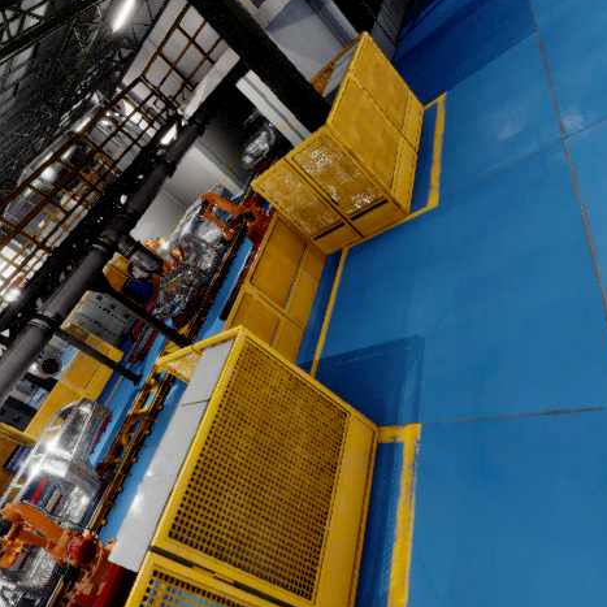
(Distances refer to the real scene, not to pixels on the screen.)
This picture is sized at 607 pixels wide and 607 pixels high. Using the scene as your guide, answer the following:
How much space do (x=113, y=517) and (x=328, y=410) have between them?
6633mm

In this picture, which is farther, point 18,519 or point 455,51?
point 455,51

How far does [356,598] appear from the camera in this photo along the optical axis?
427cm

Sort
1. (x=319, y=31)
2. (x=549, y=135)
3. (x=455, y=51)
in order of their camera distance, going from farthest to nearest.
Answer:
(x=319, y=31) → (x=455, y=51) → (x=549, y=135)

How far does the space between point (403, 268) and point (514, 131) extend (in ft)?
9.38

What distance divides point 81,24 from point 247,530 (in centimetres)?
1994

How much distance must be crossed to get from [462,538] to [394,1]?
18785mm

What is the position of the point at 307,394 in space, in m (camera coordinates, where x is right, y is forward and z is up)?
(0.02, 4.62, -0.97)

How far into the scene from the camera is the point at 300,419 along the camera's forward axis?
446 centimetres

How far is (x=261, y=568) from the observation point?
3.84 meters

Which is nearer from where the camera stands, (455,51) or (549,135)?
(549,135)

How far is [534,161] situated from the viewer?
6129 millimetres

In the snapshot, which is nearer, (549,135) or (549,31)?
(549,135)

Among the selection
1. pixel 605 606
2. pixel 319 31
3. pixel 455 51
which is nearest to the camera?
pixel 605 606

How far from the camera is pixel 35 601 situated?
7.60 m

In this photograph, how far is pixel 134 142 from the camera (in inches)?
408

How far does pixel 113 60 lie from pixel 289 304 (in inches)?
837

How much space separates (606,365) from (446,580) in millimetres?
2325

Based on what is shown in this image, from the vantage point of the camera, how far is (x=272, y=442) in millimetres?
4113

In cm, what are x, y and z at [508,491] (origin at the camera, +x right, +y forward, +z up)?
(176, 390, -162)

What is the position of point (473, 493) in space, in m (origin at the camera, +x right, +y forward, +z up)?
(1.54, 4.10, -1.72)

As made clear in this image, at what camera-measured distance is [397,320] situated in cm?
619

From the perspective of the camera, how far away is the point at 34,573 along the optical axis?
8912 millimetres
